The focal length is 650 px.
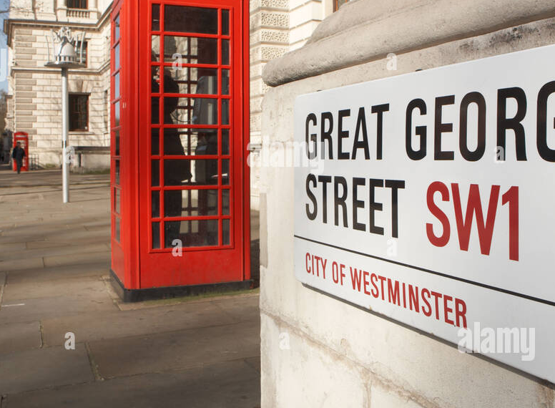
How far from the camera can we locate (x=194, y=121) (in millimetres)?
6123

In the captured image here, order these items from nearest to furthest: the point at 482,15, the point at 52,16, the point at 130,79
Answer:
the point at 482,15, the point at 130,79, the point at 52,16

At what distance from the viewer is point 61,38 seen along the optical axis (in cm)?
1722

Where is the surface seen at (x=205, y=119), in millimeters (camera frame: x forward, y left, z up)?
(6156, 683, 801)

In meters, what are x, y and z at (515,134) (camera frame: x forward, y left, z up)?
(1.40, -0.52, 0.15)

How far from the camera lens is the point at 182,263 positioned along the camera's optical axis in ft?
20.2

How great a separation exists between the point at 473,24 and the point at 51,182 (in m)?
25.2

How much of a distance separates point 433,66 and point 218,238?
4.82 metres

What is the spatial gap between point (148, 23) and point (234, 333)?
2889mm

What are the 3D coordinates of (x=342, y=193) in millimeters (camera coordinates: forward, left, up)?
(2052, -208, 33)

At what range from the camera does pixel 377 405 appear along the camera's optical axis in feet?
6.42

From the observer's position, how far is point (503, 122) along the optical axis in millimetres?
1434

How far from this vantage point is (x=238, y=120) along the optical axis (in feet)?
20.4

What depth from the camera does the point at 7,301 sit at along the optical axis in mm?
5995

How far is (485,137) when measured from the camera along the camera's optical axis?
148cm

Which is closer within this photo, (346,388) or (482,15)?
(482,15)

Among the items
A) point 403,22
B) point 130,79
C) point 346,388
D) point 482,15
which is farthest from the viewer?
point 130,79

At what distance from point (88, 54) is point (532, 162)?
1595 inches

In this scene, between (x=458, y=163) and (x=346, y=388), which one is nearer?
(x=458, y=163)

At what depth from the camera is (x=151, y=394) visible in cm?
374

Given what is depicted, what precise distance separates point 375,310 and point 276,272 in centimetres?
72

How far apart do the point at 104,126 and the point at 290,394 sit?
37.1 metres

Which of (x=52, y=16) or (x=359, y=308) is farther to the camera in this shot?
(x=52, y=16)
